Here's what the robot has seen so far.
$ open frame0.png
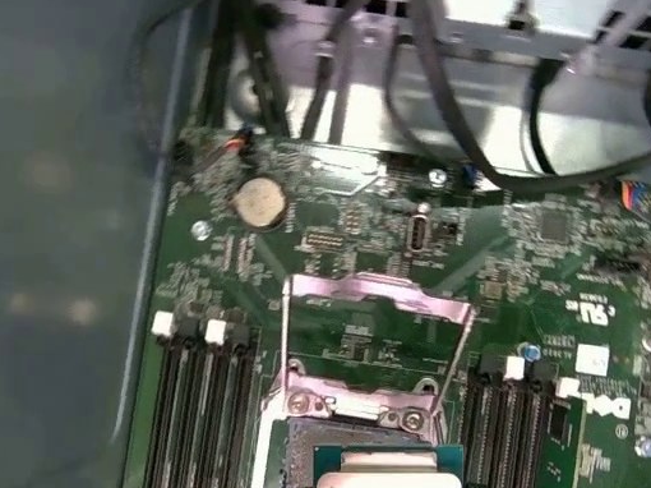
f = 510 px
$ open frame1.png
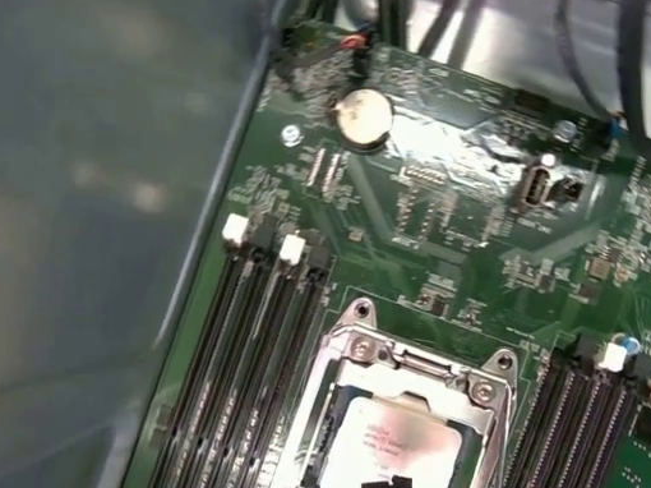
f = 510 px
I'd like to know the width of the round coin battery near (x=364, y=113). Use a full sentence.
The round coin battery near (x=364, y=113) is approximately 21 mm in width.
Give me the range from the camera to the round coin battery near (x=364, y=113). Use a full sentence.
Measured from the camera, the round coin battery near (x=364, y=113) is 181 mm away.
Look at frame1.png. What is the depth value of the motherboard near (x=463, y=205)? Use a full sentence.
The motherboard near (x=463, y=205) appears at a camera distance of 187 mm.
